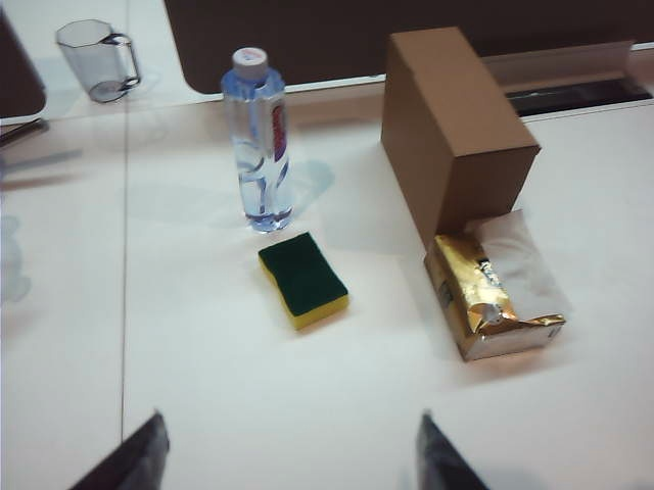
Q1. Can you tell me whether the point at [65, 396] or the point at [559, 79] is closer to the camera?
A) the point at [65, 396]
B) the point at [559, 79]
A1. A) the point at [65, 396]

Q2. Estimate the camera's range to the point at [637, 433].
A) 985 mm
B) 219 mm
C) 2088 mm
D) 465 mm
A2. D) 465 mm

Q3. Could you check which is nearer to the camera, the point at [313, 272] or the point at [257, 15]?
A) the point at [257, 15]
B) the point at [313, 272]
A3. B) the point at [313, 272]

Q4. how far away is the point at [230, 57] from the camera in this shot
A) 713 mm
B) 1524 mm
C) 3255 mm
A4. A) 713 mm

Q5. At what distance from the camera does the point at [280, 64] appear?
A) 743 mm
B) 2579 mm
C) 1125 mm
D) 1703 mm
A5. A) 743 mm

